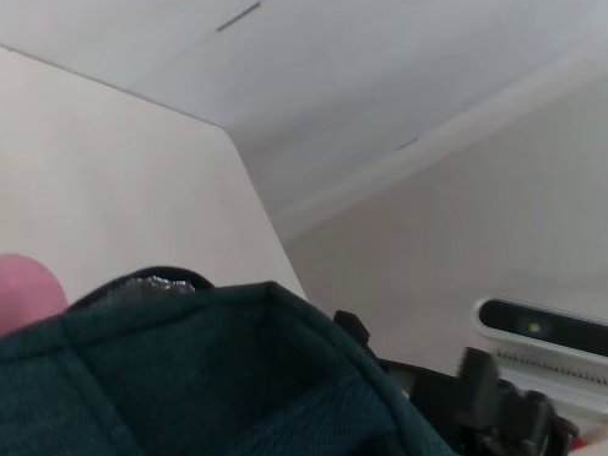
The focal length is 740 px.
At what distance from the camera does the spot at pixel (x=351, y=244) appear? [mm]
About 1555 mm from the camera.

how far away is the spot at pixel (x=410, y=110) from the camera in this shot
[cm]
Roughly 108.4 cm from the viewpoint.

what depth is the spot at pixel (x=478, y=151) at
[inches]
Looks like 58.6 in.

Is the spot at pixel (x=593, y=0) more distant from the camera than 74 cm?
yes

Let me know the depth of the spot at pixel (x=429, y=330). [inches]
I'd say 60.5 in.

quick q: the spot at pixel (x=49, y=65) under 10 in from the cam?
no

